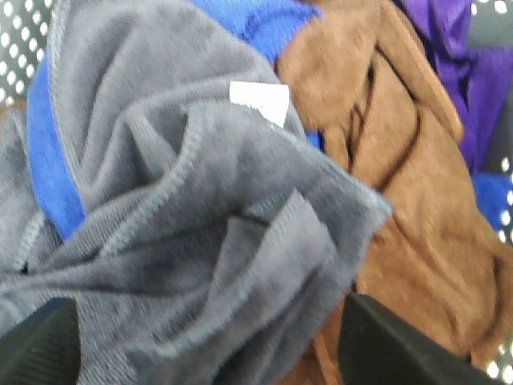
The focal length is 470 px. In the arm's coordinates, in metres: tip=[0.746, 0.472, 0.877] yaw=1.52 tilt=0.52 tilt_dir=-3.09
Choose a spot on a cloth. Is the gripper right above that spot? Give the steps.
Cloth: at (219, 244)
Spot straight below the gripper: (207, 330)
Offset right in the image: about 0.003 m
Offset up in the image: about 0.027 m
Image right, in the arm's axes = (cos(yaw), sin(yaw)) = (cos(1.52), sin(1.52)) = (0.051, 0.999)
Image up, in the arm's axes = (-sin(yaw), cos(yaw)) = (-0.999, 0.051)
Move = offset right * image right + offset up * image up = 0.003 * (0.051, 0.999) + 0.027 * (-0.999, 0.051) = (-0.027, 0.004) m
Goal = tip + move = (0.746, 0.472) + (-0.027, 0.004) = (0.719, 0.476) m
Distance to move = sqrt((-0.027)^2 + 0.004^2) = 0.027 m
Lined up (within 0.02 m)? 0.027 >= 0.02, so no
